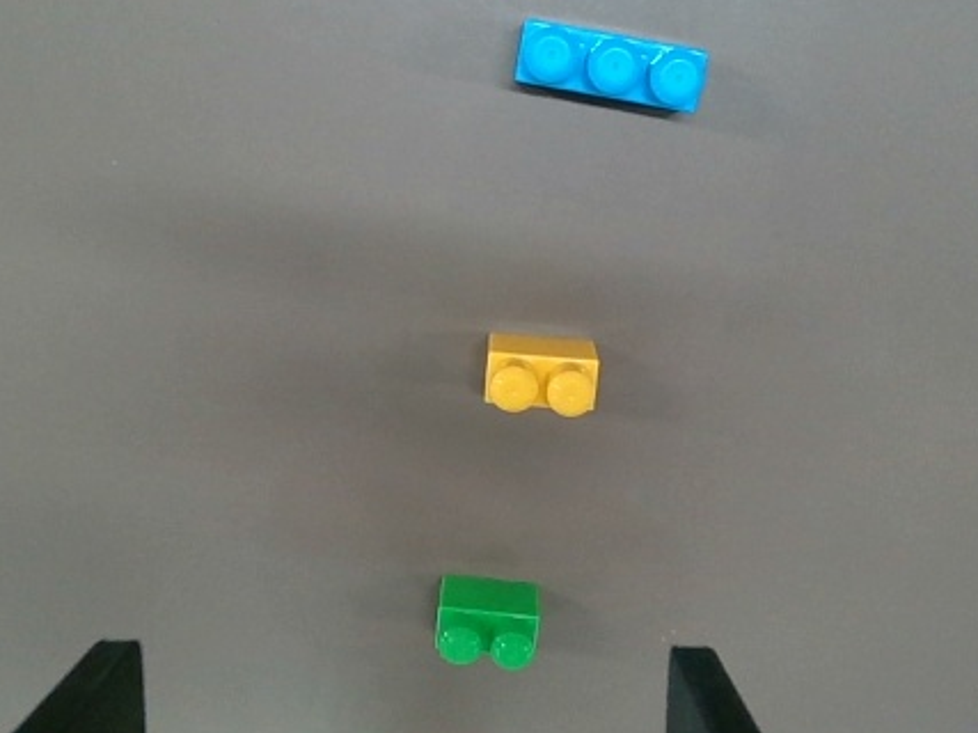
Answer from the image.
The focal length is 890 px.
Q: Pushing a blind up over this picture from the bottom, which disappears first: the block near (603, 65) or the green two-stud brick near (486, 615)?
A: The green two-stud brick
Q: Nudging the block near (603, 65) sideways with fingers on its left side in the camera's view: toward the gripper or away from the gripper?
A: Away from the gripper
